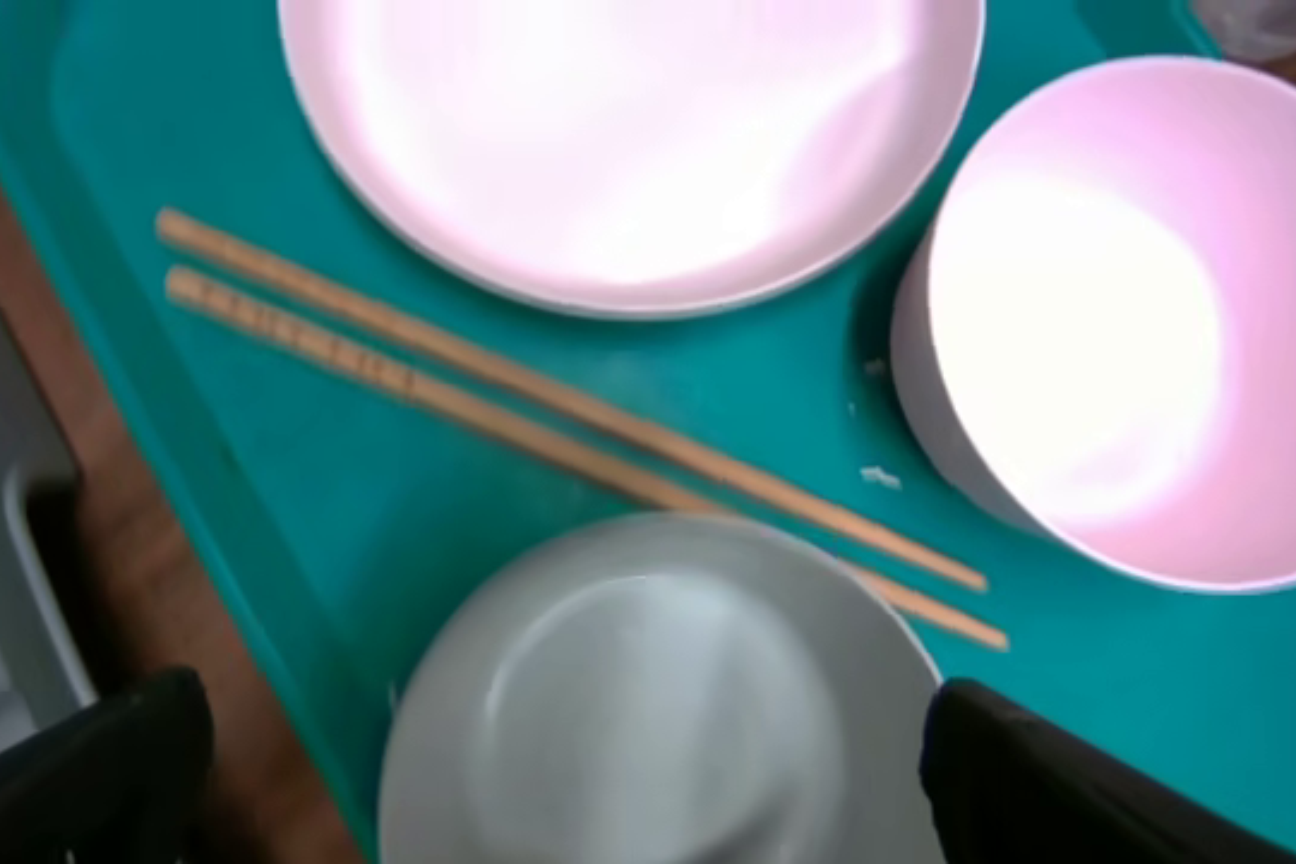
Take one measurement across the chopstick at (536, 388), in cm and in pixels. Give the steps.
Actual size ≈ 24.3 cm
Edge pixels: (156, 220), (984, 586)
Size in pixels = √((984 − 156)² + (586 − 220)²) = 905 px
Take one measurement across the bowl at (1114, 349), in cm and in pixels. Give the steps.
Actual size ≈ 11.9 cm
Edge pixels: (1113, 63), (1113, 567)
Size in pixels = 567 − 63 = 504 px
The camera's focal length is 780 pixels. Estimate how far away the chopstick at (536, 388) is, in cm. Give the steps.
Depth = focal length × actual size / size in pixels = 780 × 24.3 / 905 = 20.9 cm
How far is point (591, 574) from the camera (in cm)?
19.6
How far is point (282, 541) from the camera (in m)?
0.204
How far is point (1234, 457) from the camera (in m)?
0.202
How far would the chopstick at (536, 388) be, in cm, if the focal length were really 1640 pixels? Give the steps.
Depth = focal length × actual size / size in pixels = 1640 × 24.3 / 905 = 44.0 cm
